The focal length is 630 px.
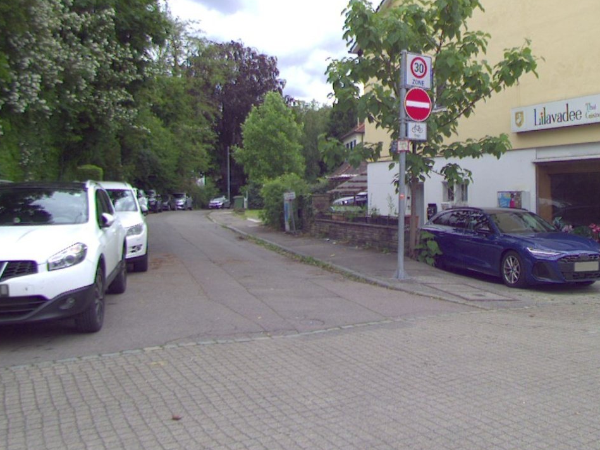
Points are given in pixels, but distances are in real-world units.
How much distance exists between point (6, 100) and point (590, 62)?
1175cm

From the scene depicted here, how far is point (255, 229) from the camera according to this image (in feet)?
77.7

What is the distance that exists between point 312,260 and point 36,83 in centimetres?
681

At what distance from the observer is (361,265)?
12540 millimetres

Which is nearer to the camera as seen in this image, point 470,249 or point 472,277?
point 472,277

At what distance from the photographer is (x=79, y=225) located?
702 centimetres

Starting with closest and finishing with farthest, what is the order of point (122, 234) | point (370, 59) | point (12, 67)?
point (122, 234)
point (12, 67)
point (370, 59)

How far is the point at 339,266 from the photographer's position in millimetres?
12578

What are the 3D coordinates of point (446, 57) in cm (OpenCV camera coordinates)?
(295, -323, 1225)

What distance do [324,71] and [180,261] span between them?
5.32m

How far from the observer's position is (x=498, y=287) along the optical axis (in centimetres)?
1054

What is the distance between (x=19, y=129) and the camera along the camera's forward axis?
12470 mm

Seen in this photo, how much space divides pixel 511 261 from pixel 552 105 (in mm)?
4788

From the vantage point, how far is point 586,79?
13.5 metres

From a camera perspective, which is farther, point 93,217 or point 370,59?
point 370,59

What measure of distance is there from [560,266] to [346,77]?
666 cm

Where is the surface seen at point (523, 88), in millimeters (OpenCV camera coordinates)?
(5647, -3312, 15222)

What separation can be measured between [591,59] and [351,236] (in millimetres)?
7380

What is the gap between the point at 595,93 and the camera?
13.0m

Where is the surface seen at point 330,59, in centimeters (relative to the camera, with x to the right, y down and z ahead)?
(78, -384, 1496)

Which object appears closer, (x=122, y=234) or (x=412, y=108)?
(x=122, y=234)

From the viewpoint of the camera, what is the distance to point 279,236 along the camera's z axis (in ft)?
66.7

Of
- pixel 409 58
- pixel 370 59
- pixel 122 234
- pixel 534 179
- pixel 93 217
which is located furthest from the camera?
pixel 534 179
